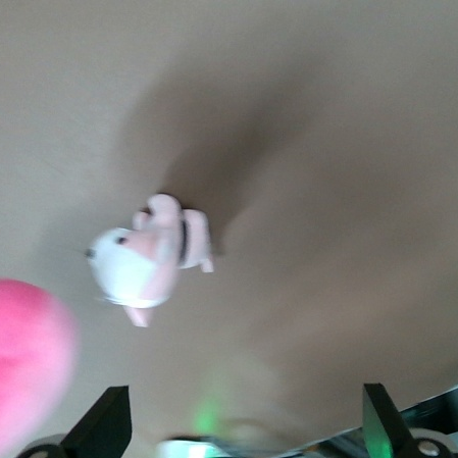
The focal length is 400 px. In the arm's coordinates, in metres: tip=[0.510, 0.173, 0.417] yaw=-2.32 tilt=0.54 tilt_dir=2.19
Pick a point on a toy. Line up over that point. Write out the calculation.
Toy: at (138, 262)
Spot straight below the gripper: (297, 93)
Error right in the image ≈ -0.189 m
Error up in the image ≈ -0.167 m
Image right, in the arm's axes = (cos(yaw), sin(yaw)) = (cos(-2.32), sin(-2.32)) = (-0.681, -0.732)
Image up, in the arm's axes = (-sin(yaw), cos(yaw)) = (0.732, -0.681)
Move = error right × image right + error up × image up = -0.189 × (-0.681, -0.732) + (-0.167) × (0.732, -0.681) = (0.006, 0.252) m
Goal = tip + move = (0.510, 0.173) + (0.006, 0.252) = (0.516, 0.425) m
Length of the move = √(0.006² + 0.252²) = 0.252 m
Lined up to begin with (within 0.02 m)? 0.252 ≥ 0.02, so no
